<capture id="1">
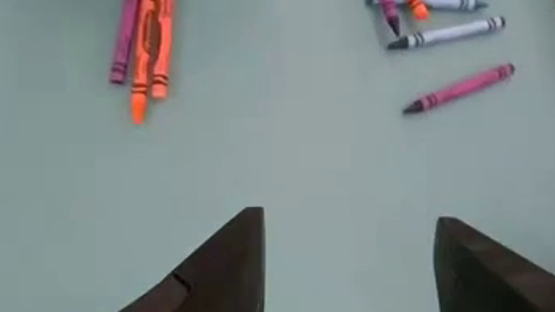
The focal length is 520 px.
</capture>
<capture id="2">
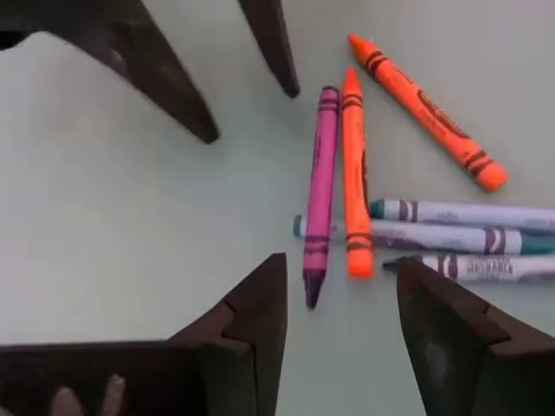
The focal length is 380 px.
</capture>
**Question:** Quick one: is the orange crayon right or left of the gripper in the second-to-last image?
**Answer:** Left

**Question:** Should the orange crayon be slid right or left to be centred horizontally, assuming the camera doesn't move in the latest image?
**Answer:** Left

